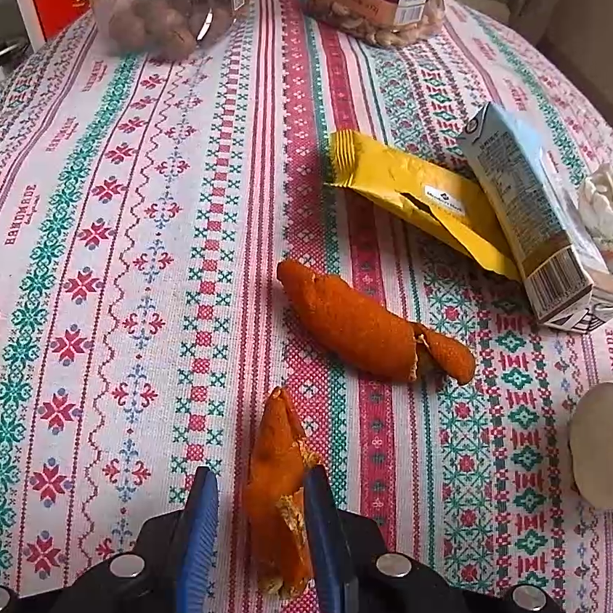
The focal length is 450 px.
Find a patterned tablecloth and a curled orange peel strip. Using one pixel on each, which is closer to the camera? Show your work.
Patterned tablecloth: at (52, 327), depth ~ 17.6 cm
Curled orange peel strip: at (281, 494), depth ~ 13.6 cm
Depths: 13.6 < 17.6
Closer: curled orange peel strip
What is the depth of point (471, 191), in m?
0.199
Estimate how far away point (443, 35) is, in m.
0.279
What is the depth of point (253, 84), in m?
0.236
